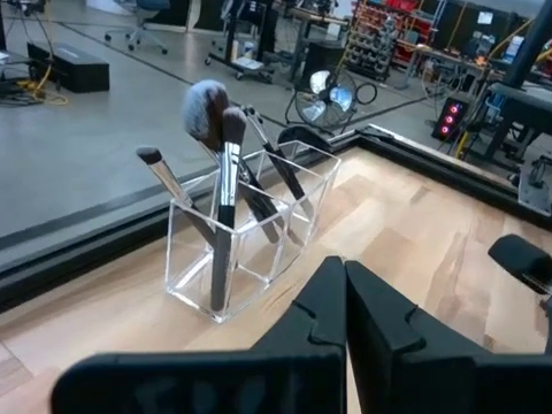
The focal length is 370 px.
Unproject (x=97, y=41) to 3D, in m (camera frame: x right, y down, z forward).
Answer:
(-1.740, -1.621, 3.842)

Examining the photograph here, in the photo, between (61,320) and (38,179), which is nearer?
(61,320)

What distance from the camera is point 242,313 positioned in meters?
0.277

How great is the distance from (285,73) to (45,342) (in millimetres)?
4322

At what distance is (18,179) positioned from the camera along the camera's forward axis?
1805mm

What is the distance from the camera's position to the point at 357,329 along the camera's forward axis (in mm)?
82

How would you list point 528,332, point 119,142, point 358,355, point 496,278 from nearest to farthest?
1. point 358,355
2. point 528,332
3. point 496,278
4. point 119,142

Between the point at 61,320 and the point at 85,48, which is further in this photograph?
the point at 85,48

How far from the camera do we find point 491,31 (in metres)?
4.183

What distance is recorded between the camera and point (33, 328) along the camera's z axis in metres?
0.238

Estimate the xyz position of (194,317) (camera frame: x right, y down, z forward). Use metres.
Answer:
(-0.056, 0.078, 0.266)

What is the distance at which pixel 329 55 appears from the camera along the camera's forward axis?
355.6 cm

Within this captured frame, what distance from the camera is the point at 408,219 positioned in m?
0.456

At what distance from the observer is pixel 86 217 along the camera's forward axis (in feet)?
5.460

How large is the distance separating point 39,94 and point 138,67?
111.7cm

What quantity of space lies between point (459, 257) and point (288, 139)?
0.948ft

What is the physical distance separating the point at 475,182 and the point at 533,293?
0.268 metres

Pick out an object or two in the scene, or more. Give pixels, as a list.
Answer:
- clear holder (244, 230)
